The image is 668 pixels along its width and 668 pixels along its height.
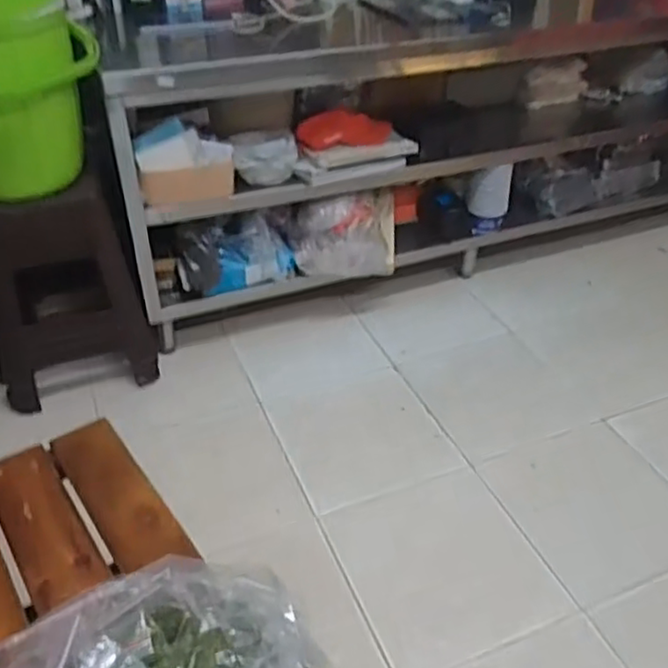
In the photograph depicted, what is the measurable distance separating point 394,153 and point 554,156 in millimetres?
892

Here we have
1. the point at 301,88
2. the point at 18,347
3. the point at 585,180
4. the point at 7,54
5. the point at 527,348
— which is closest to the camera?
the point at 7,54

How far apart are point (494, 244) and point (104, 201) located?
122.6 cm

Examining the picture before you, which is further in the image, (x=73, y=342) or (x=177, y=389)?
(x=177, y=389)

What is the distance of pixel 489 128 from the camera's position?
7.436 ft

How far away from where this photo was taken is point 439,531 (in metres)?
1.643

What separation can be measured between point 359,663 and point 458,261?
1315 mm

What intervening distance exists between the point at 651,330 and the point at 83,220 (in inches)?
63.71

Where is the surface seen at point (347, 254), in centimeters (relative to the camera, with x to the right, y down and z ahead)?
(3.8, -22.2, 184.1)

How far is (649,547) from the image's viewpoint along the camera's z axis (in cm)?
161.3

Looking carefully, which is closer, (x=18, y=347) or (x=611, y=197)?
(x=18, y=347)

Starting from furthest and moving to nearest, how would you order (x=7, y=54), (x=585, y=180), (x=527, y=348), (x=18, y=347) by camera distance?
1. (x=585, y=180)
2. (x=527, y=348)
3. (x=18, y=347)
4. (x=7, y=54)

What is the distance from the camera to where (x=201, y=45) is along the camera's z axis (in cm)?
186.9

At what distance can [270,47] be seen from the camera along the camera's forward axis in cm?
179.2

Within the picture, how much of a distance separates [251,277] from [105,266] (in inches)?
15.15

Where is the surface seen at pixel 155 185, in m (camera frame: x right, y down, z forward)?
(-0.421, -0.350, 1.552)

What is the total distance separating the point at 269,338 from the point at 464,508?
0.725 metres

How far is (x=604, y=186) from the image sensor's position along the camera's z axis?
2326 mm

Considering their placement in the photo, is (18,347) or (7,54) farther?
(18,347)

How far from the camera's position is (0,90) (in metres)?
1.276

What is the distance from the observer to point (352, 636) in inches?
50.90

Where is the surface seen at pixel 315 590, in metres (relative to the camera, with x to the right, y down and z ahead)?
(-0.037, 0.528, 1.349)

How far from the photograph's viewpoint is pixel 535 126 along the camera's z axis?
2170 millimetres
